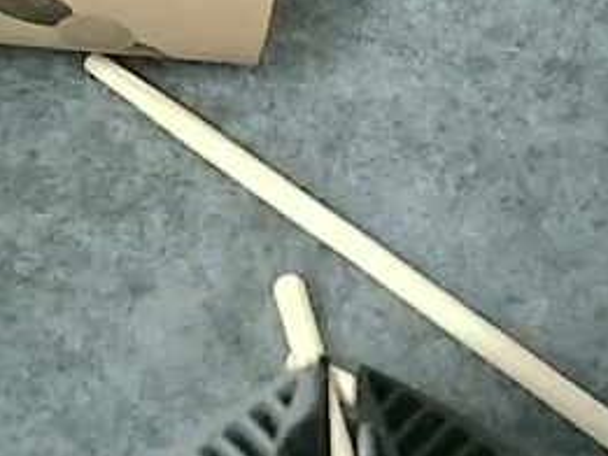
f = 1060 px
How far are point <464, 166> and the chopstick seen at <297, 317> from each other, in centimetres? 3.7 cm
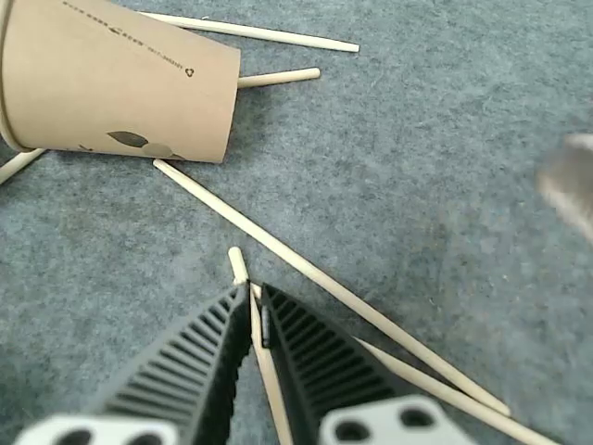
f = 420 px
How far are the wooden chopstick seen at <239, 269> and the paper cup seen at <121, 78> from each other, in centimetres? 7.5 cm
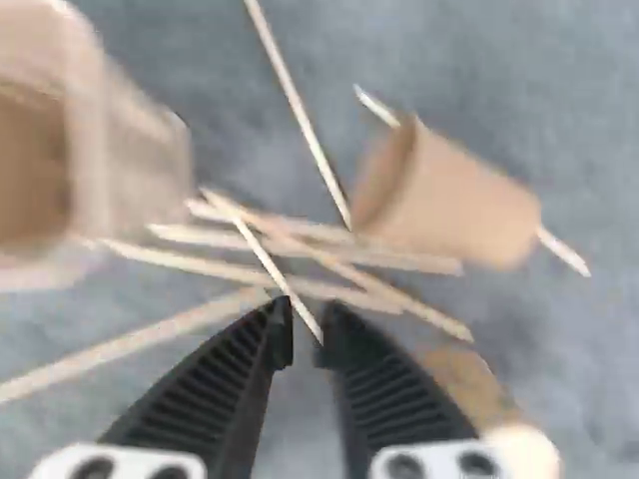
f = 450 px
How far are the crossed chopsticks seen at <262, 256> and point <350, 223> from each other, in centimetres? 5.9 cm
